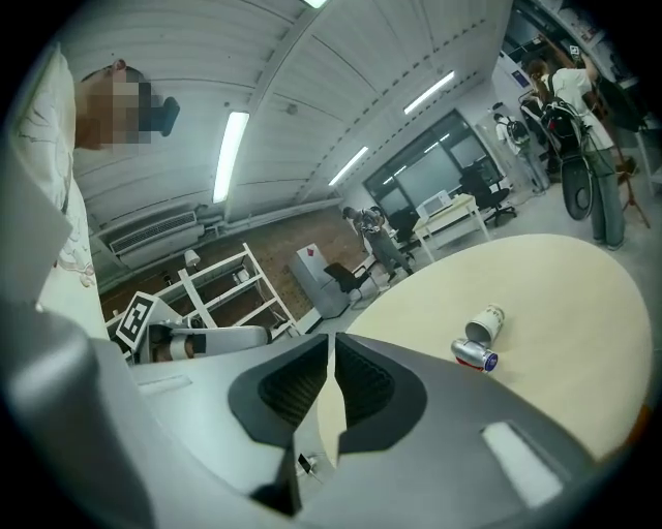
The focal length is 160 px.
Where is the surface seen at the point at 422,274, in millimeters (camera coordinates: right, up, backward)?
(484, -84, -773)

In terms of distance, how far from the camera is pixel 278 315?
263.0cm

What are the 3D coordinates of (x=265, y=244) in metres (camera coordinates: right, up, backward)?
(-1.429, 0.308, -3.190)

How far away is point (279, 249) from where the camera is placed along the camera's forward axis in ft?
11.015

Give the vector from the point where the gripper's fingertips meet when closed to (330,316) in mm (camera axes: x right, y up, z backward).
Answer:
(-30, -1132, -2980)

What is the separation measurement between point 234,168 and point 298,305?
260.5 centimetres

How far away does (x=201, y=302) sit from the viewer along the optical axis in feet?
5.212

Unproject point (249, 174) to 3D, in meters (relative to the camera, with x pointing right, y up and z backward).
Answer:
(-1.290, 1.327, -2.117)

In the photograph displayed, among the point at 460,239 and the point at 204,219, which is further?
the point at 460,239

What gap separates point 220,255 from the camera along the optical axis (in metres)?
2.539

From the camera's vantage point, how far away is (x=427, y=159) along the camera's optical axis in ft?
11.609

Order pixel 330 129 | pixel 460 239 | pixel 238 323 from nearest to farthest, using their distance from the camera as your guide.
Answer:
pixel 238 323 < pixel 330 129 < pixel 460 239

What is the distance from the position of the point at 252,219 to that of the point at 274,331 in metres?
2.027

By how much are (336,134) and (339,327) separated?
3390 millimetres

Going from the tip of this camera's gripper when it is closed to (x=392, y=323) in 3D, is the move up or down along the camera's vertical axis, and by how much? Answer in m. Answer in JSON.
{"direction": "down", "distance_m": 0.201}

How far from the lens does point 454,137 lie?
9.362 feet

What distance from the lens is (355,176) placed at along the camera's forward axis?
15.694 feet

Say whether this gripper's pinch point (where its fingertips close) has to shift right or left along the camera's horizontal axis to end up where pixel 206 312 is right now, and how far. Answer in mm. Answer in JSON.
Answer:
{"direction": "left", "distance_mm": 1555}

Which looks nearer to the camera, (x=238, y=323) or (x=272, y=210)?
(x=238, y=323)

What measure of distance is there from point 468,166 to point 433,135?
1.861 meters

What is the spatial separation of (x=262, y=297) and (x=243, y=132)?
2485mm

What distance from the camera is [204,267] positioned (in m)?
2.283

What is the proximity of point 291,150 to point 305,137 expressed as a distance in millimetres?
304

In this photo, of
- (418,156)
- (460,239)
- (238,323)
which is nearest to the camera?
(238,323)

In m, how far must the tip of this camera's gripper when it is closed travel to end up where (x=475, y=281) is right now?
0.613

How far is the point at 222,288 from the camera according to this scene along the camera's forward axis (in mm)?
2331

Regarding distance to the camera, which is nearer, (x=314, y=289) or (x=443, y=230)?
(x=314, y=289)
